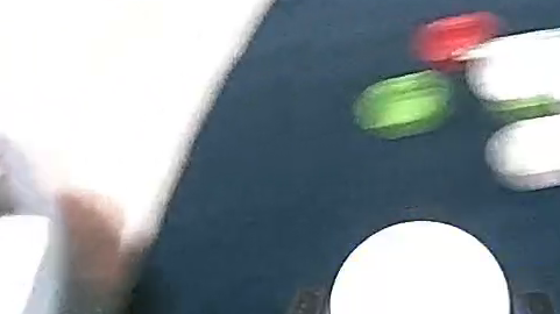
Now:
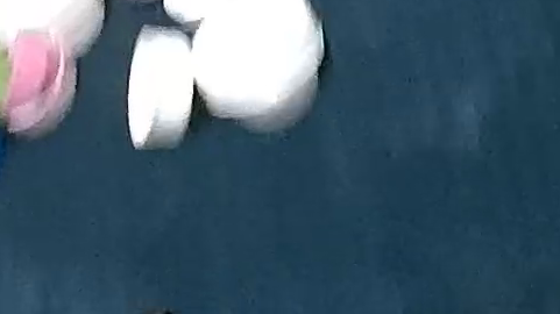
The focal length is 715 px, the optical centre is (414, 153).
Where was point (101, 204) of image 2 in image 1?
out of view
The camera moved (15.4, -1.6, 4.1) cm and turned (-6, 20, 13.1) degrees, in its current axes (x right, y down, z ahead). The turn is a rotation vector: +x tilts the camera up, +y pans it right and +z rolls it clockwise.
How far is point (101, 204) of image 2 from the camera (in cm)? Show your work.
In image 1: out of view, so can't triangulate
Depth: about 18.8 cm
